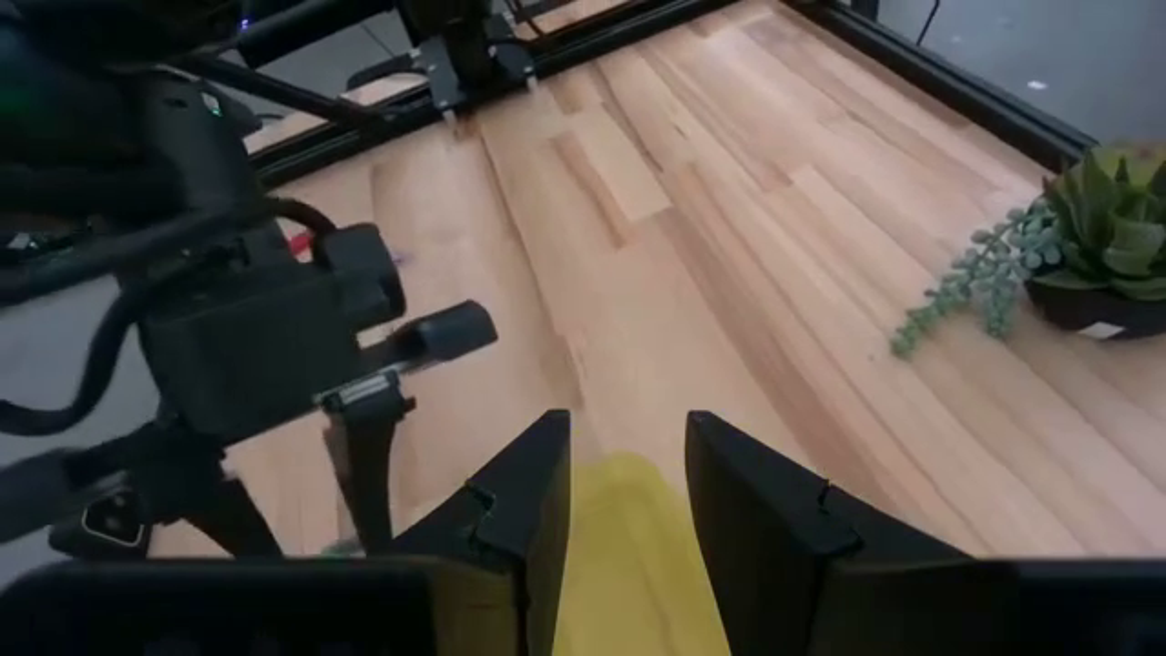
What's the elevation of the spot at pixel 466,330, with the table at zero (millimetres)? 165 millimetres
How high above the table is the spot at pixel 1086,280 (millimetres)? 63 millimetres
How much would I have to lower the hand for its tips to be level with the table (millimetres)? 244 millimetres
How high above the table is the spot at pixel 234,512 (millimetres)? 173 millimetres
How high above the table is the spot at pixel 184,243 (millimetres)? 243 millimetres
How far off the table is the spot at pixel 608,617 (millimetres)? 0 millimetres
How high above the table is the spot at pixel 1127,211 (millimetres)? 100 millimetres
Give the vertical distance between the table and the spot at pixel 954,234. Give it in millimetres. 0 millimetres
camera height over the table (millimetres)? 340 millimetres
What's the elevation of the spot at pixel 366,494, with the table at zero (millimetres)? 142 millimetres
